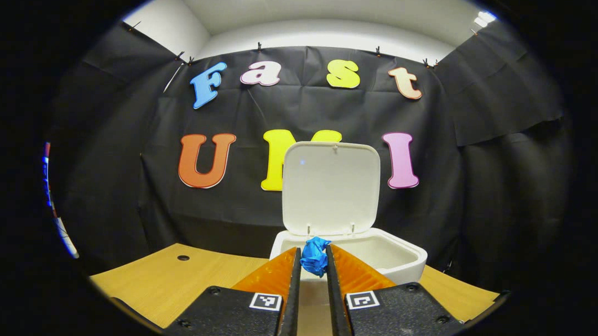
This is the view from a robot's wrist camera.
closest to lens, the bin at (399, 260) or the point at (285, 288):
point at (285, 288)
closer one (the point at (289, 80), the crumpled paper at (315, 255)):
crumpled paper at (315, 255)
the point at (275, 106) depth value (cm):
78
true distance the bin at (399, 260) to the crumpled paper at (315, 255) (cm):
18
